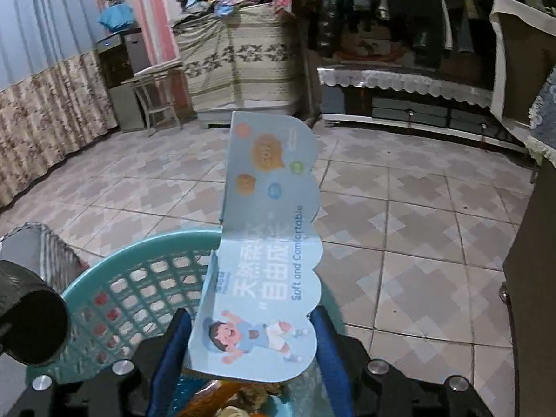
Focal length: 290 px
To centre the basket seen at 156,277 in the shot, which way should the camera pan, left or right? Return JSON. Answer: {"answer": "left"}
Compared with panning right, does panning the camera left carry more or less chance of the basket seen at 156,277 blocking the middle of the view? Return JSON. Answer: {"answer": "more"}
